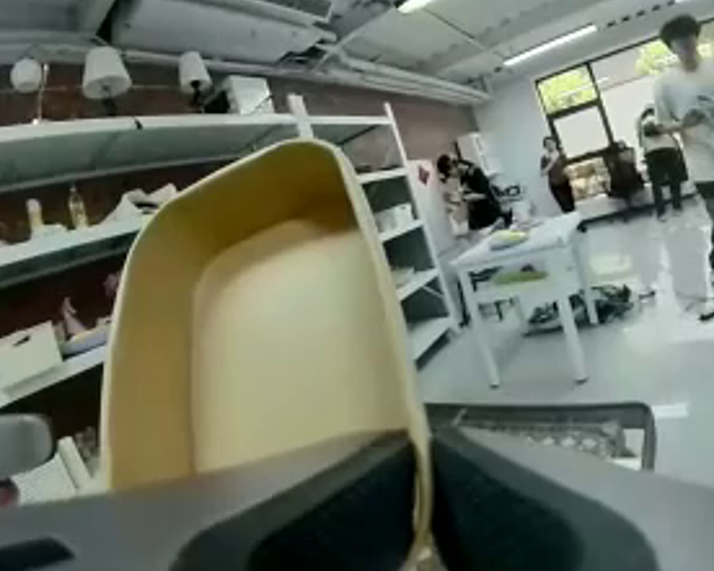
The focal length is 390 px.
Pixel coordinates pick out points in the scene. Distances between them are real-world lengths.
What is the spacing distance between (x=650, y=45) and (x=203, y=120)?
5892 millimetres

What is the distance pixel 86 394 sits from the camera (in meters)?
1.69

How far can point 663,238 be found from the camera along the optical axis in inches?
134.28

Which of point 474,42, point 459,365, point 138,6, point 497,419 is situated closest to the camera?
point 497,419

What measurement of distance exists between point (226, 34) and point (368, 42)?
1947 millimetres

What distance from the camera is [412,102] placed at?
4.70m

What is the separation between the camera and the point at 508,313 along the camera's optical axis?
3272mm

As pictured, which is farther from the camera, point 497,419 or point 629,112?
point 629,112

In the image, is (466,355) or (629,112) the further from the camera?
(629,112)

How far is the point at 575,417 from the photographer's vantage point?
2.262 feet

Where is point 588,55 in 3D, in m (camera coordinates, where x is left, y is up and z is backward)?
(-3.278, 3.299, -4.406)

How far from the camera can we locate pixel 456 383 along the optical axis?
248.3 cm

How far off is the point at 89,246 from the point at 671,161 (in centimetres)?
605.1

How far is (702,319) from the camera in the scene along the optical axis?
5.889 feet

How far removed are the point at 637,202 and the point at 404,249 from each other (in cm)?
430.8

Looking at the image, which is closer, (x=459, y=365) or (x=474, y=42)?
(x=459, y=365)

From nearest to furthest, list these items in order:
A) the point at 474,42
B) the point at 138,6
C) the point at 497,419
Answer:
the point at 497,419 < the point at 138,6 < the point at 474,42

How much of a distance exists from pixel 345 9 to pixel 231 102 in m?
1.69

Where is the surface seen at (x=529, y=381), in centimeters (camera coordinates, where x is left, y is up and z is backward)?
(-98.5, -58.0, -213.2)

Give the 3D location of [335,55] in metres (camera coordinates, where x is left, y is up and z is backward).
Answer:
(0.238, 1.961, -3.026)

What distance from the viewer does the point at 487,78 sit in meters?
5.18

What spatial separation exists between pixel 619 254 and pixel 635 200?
2285 mm

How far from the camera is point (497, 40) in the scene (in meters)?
3.94
